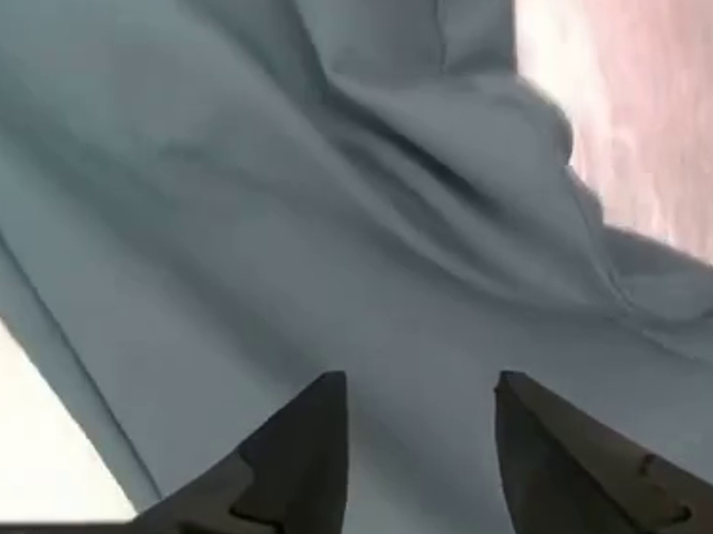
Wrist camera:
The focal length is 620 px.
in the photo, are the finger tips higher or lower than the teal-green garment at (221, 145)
In the photo, the finger tips appear lower than the teal-green garment at (221, 145).
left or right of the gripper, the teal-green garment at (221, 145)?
I'm going with left.
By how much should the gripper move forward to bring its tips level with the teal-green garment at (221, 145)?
Still 14 cm.
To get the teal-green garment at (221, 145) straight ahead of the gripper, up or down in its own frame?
Shift up.
